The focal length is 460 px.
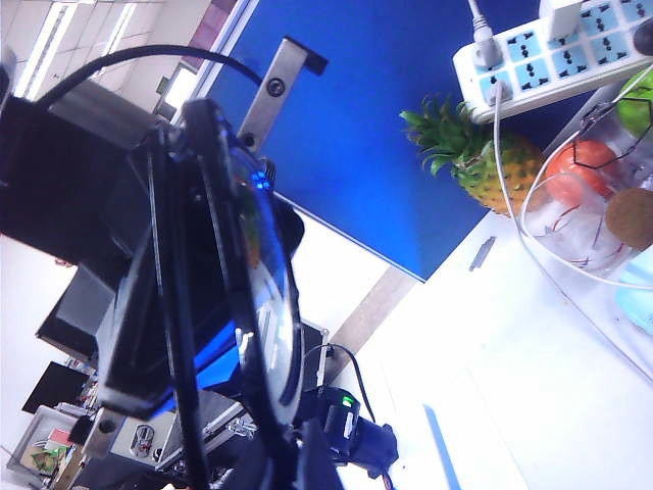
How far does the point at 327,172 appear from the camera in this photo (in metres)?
0.657

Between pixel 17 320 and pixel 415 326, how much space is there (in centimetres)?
378.0

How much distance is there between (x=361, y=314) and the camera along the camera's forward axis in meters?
2.517

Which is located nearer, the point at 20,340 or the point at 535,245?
the point at 535,245

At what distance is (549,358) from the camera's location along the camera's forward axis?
1.665ft

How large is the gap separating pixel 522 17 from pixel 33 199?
608mm

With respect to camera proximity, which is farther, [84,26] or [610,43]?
[84,26]

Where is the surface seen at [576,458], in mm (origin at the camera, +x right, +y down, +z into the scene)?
(226, 199, 431)

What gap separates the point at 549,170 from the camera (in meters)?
0.529

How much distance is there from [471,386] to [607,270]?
0.690 feet

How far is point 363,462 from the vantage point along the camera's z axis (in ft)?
1.995

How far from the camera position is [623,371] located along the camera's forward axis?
0.433 metres

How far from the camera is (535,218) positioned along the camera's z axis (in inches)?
22.33

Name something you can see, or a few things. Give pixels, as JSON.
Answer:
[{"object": "clear lens", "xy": [263, 306]}, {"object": "slim black temple", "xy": [171, 306]}]

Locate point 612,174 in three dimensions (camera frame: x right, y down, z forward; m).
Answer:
(0.290, -0.072, 0.482)

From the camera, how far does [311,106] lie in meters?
0.611

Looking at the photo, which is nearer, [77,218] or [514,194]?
[77,218]

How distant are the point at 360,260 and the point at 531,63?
7.375 ft
